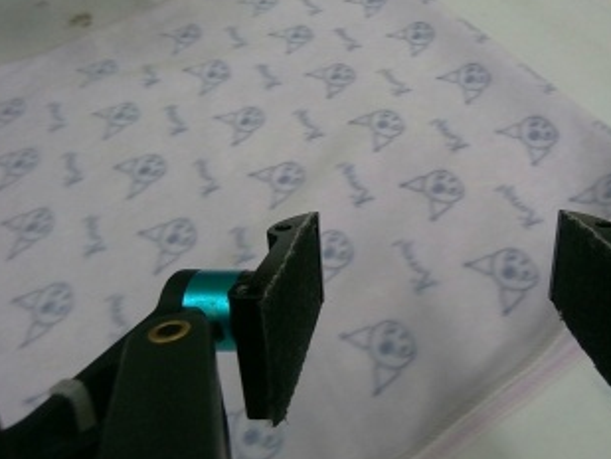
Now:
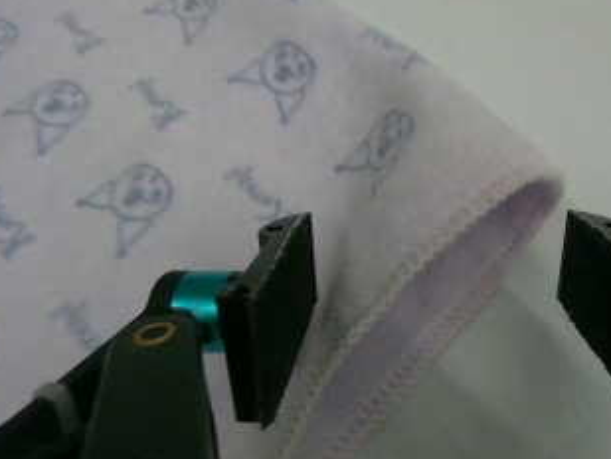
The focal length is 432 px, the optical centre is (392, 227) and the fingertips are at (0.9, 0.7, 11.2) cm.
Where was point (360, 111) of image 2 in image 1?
[588, 169]
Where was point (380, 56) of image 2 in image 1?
[606, 138]
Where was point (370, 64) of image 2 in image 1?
[598, 142]
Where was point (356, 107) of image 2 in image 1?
[585, 166]
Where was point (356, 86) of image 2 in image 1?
[586, 153]
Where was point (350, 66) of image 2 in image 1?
[583, 140]
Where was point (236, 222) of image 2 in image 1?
[503, 217]
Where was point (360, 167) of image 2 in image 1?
[589, 201]
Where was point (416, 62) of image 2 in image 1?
out of view
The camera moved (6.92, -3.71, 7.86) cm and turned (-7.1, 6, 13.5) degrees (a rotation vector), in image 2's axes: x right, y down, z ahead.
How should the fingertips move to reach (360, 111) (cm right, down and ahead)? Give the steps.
Same point in image 1: (588, 169)
Lens distortion: small
With the camera's turn undone = (588, 169) rotated by (7.1, -6, -13.5) degrees = (516, 78)
Disparity in x = 516 - 360 = 156 px
Pixels from centre = 516 - 392 = 124 px
Depth = (focal length × move right - pixels from centre × move ahead) / disparity = (432 × 6.92 - 124 × 7.86) / 156 = (2989.44 - 974.64) / 156 = 2014.8 / 156 = 12.9 cm
Right of the camera = (x - centre x) × depth / focal length = (360 - 392) × 12.9 / 432 = -1.0 cm
Down from the camera = (y - centre y) × depth / focal length = (111 - 227) × 12.9 / 432 = -3.5 cm
From the fingertips = (right, down, depth) - fingertips = (-1.0, -3.5, 12.9) - (0.9, 0.7, 11.2) = (-1.9, -4.2, 1.7) cm
Between the fingers? no
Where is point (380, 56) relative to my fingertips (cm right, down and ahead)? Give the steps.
Same point in image 1: (606, 138)
Lens distortion: small
With the camera's turn undone = (606, 138) rotated by (7.1, -6, -13.5) degrees = (527, 43)
Disparity in x = 527 - 380 = 147 px
Pixels from centre = 527 - 392 = 135 px
Depth = (focal length × move right - pixels from centre × move ahead) / disparity = (432 × 6.92 - 135 × 7.86) / 147 = (2989.44 - 1061.1) / 147 = 1928.34 / 147 = 13.1 cm
Right of the camera = (x - centre x) × depth / focal length = (380 - 392) × 13.1 / 432 = -0.4 cm
Down from the camera = (y - centre y) × depth / focal length = (56 - 227) × 13.1 / 432 = -5.2 cm
From the fingertips = (right, down, depth) - fingertips = (-0.4, -5.2, 13.1) - (0.9, 0.7, 11.2) = (-1.3, -5.9, 1.9) cm
Between the fingers? no
